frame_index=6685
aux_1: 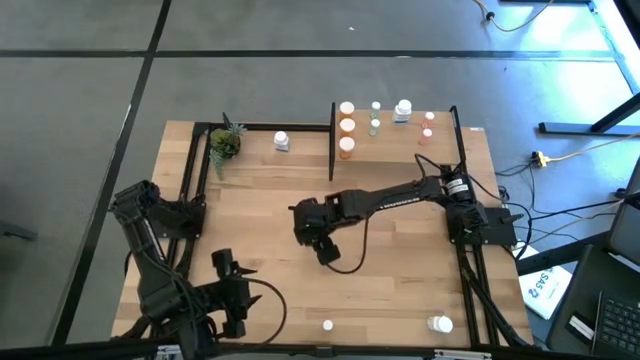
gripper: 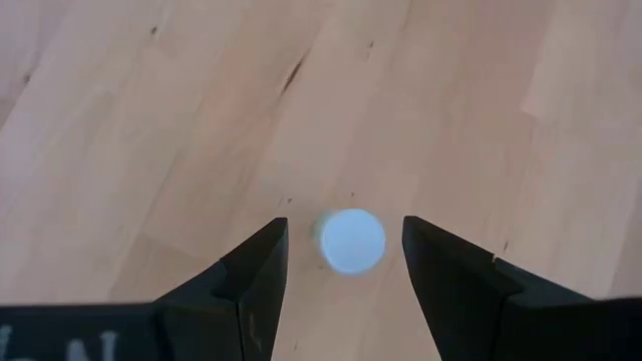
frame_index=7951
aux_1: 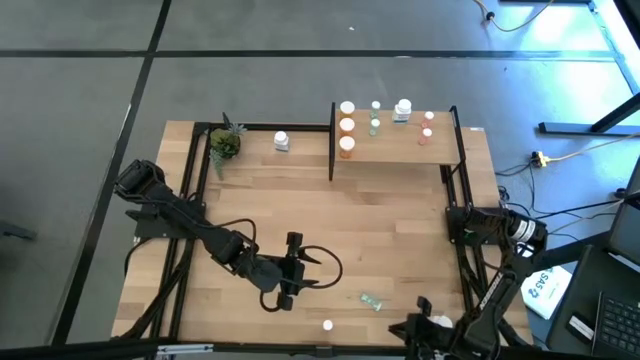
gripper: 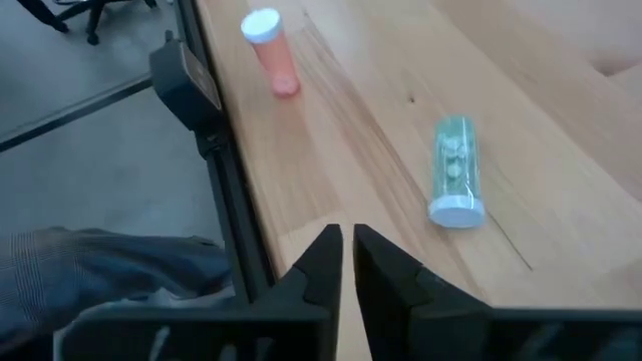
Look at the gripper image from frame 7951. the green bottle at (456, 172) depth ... 17 cm
